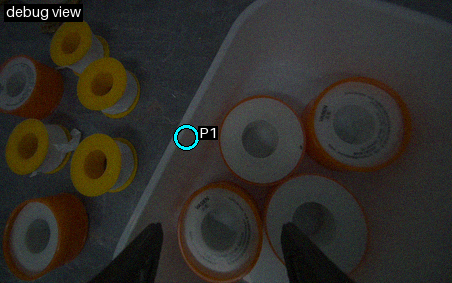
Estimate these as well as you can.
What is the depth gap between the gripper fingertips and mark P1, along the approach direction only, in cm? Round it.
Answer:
3
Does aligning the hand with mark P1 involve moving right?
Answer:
no
